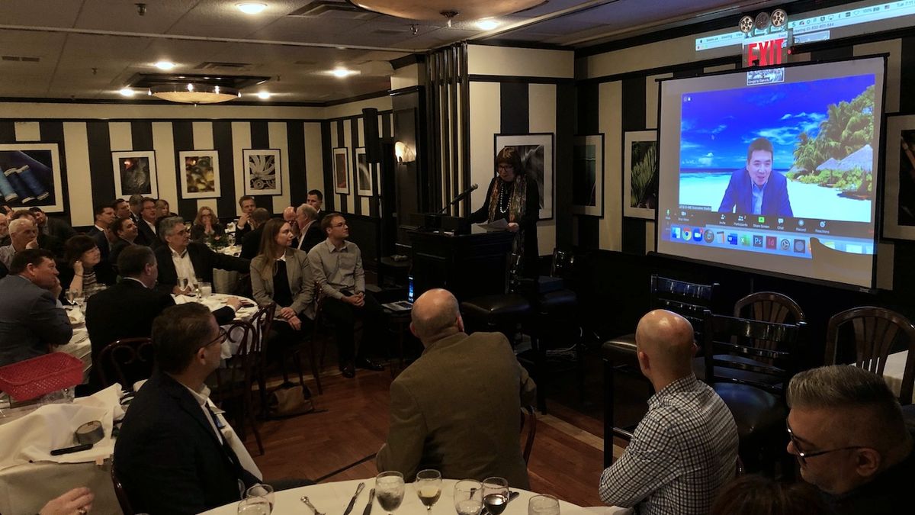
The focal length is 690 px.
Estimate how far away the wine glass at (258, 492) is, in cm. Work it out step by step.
Endpoints: (246, 491), (273, 506)
True span ≈ 8.8 cm
Apparent span = √((273 - 246)² + (506 - 491)²) = 31 px
Distance from the camera = focal length · true span / apparent span = 690 · 8.8 / 31 = 195.9 cm
